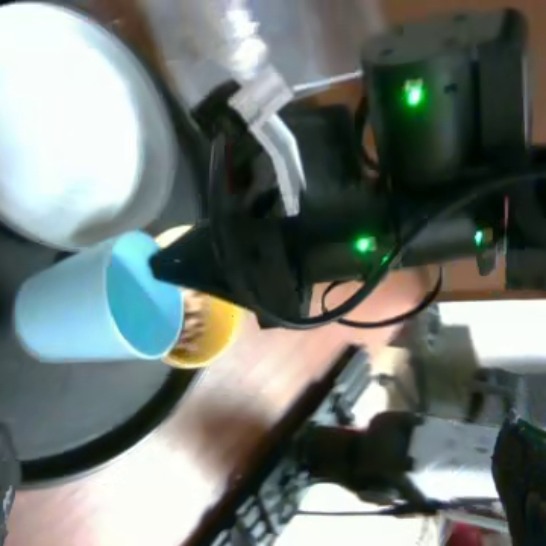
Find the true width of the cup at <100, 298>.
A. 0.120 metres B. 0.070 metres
B
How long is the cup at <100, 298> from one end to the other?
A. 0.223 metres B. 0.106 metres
B
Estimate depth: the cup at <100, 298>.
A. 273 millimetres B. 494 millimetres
A
